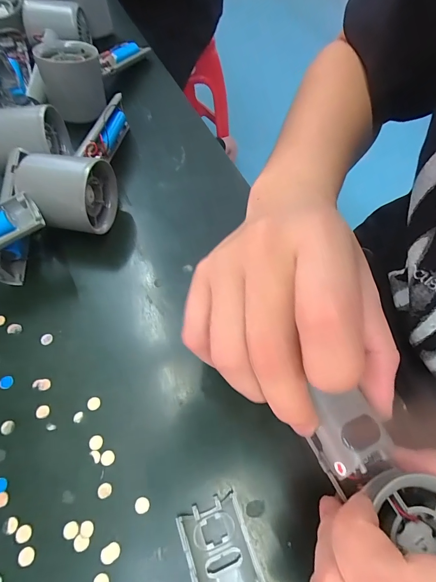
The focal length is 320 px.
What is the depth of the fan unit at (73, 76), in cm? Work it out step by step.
Opposite edges: (50, 30), (66, 122)
Actual size ~ 9.6 cm
Size in the image = sqrt((66 - 50)**2 + (122 - 30)**2) = 93 px
Depth = focal length * actual size / size in the image = 320 * 9.6 / 93 = 33.0 cm
